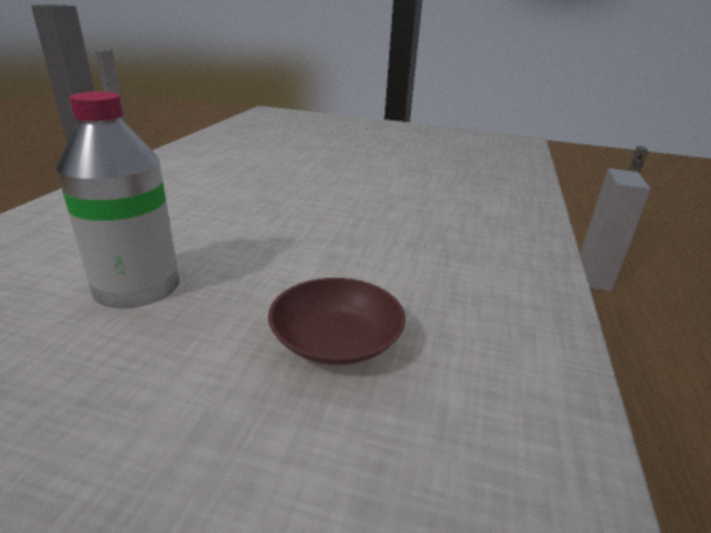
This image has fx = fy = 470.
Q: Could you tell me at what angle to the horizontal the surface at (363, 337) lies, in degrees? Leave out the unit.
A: 1
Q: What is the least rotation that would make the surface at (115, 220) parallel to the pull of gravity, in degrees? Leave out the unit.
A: 0
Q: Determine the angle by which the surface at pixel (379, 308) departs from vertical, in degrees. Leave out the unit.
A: 42
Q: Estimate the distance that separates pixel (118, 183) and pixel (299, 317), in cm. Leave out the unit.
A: 15.3
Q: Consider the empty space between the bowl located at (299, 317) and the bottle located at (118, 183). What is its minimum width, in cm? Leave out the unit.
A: 9.6
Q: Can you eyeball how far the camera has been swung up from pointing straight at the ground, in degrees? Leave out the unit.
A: 60
